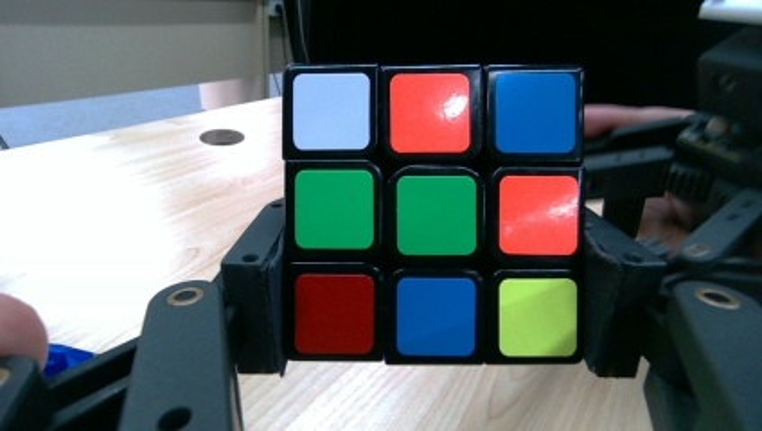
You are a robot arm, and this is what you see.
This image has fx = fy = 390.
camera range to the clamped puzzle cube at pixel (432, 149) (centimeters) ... 7.5
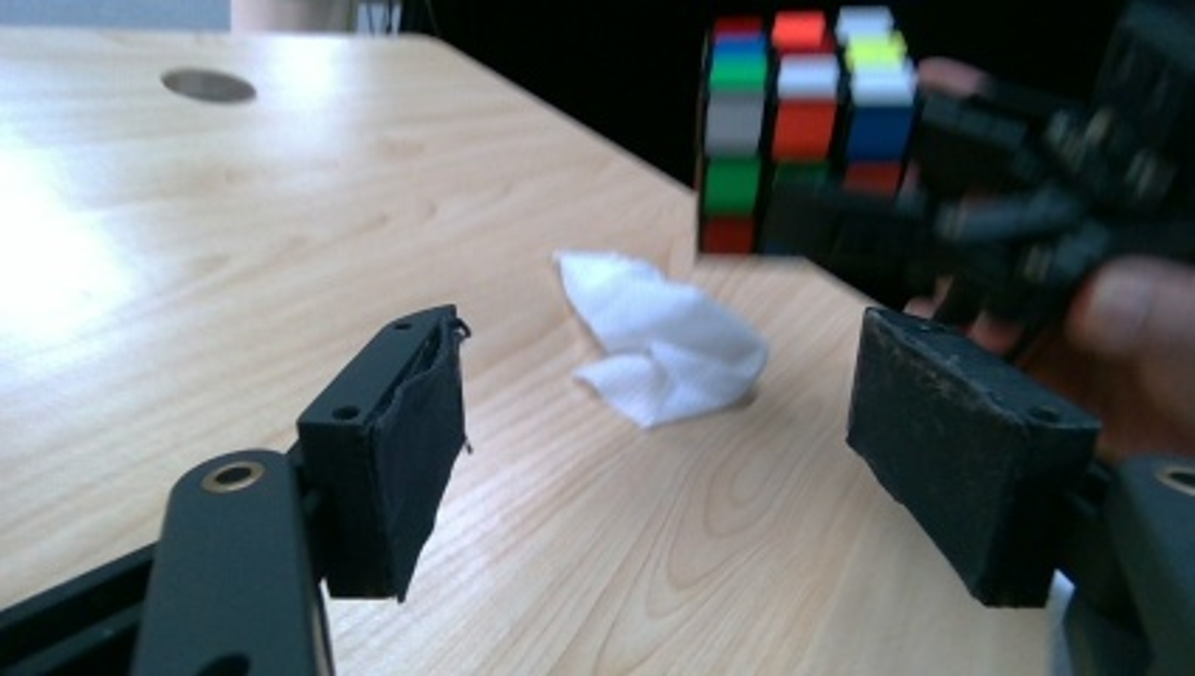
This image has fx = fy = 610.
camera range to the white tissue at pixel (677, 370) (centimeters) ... 28.5
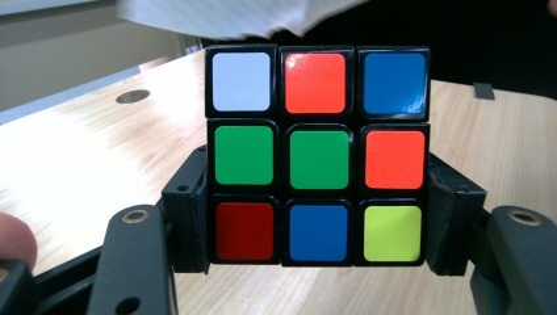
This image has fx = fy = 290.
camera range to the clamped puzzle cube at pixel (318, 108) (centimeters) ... 7.5
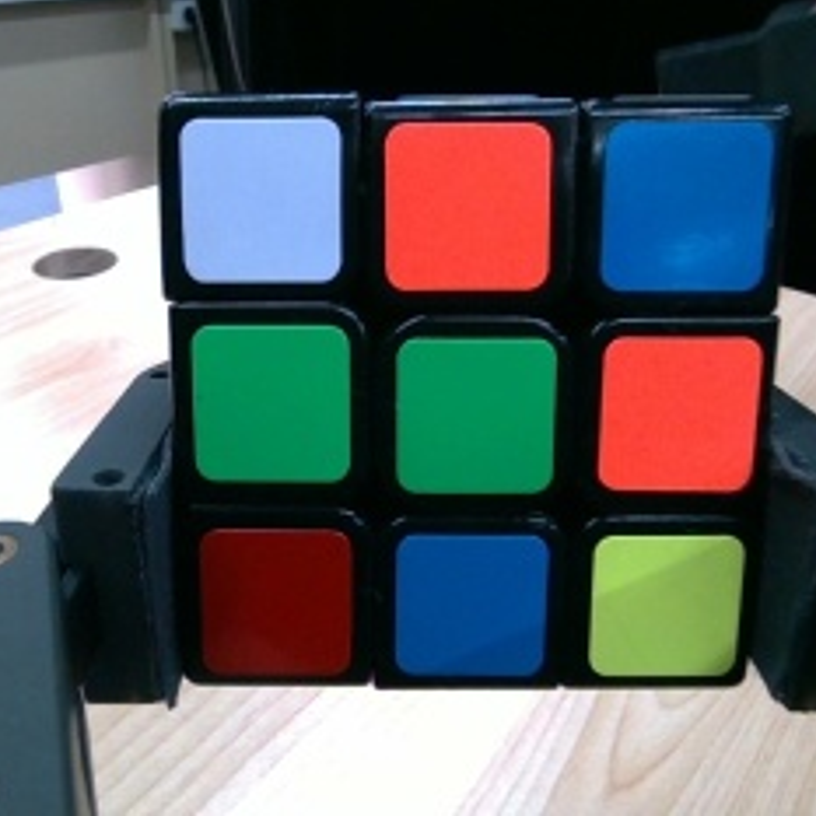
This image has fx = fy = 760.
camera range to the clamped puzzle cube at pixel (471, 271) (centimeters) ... 7.4
